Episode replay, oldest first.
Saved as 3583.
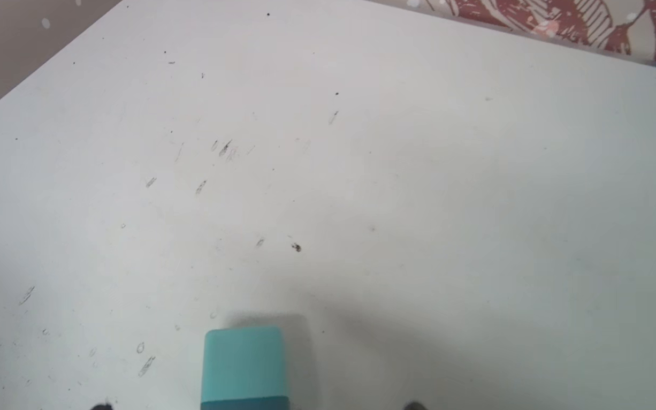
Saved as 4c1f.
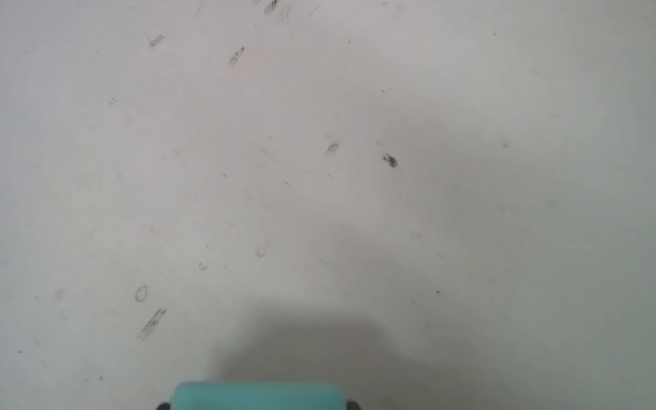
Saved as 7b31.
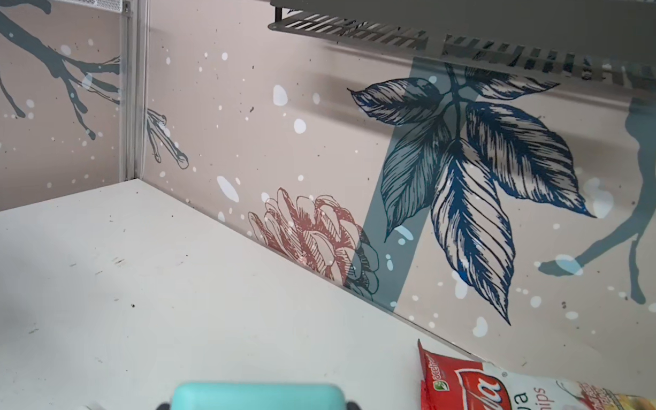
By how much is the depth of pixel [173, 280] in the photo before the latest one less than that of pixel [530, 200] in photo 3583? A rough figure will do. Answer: 138 millimetres
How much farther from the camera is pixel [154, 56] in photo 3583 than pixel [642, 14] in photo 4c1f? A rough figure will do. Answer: 113 millimetres
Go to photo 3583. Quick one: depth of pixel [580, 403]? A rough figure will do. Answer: 197 millimetres
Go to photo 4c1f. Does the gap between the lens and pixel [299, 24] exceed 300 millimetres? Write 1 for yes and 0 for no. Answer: 0
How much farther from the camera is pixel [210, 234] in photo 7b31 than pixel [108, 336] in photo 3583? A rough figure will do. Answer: 432 millimetres
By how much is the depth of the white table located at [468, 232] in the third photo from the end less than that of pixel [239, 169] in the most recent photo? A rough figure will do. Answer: 441 millimetres
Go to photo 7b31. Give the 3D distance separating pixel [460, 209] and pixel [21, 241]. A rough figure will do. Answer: 641 millimetres
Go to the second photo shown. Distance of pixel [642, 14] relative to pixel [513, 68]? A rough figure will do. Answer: 81 millimetres
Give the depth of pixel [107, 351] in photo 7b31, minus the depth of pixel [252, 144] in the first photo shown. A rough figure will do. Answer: 76 millimetres
